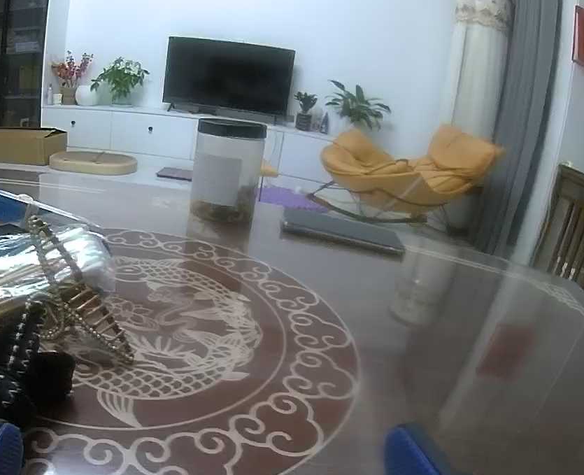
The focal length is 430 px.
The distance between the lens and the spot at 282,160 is 2.7 metres.
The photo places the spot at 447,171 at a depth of 2.0 metres.
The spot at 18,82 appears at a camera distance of 2.6 metres.
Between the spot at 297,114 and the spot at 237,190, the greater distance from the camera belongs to the spot at 297,114.
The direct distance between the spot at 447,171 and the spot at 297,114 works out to 1.1 metres.
